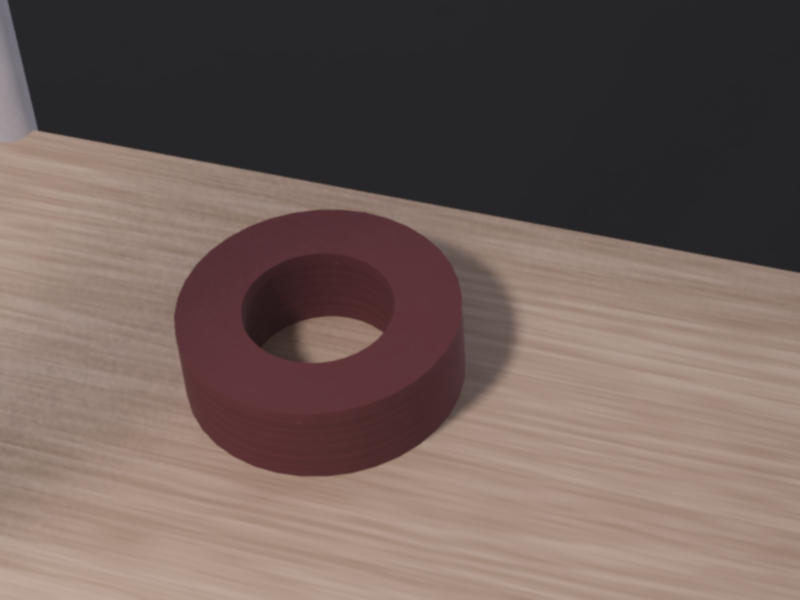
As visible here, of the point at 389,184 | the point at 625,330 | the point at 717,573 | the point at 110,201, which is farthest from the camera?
the point at 389,184

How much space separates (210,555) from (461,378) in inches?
2.59

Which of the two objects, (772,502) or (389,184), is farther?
(389,184)

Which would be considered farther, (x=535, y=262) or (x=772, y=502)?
(x=535, y=262)

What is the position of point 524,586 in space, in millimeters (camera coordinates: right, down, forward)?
(24, 55, 407)

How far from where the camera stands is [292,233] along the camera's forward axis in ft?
1.490

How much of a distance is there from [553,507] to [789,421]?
0.175ft

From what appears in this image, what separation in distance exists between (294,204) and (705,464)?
0.120 metres

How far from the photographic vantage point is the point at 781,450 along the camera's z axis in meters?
0.428

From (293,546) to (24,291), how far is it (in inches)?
3.88

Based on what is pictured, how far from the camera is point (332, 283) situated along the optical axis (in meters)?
0.455

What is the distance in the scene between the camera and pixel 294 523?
0.422m

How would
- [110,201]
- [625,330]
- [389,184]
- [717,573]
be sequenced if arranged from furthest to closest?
[389,184] → [110,201] → [625,330] → [717,573]

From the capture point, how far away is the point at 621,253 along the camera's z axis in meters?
0.471

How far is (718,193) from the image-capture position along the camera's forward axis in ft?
3.116

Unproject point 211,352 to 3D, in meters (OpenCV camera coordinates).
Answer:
(-0.038, 0.011, 0.430)

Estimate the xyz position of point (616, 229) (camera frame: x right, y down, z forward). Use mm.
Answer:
(96, -31, 937)

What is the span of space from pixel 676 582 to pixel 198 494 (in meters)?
0.098

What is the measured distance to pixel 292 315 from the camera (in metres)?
0.460

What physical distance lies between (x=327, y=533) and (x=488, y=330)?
6.4 cm

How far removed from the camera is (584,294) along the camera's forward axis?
46.3cm

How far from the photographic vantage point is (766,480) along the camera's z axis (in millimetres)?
422

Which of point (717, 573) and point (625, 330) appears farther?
point (625, 330)
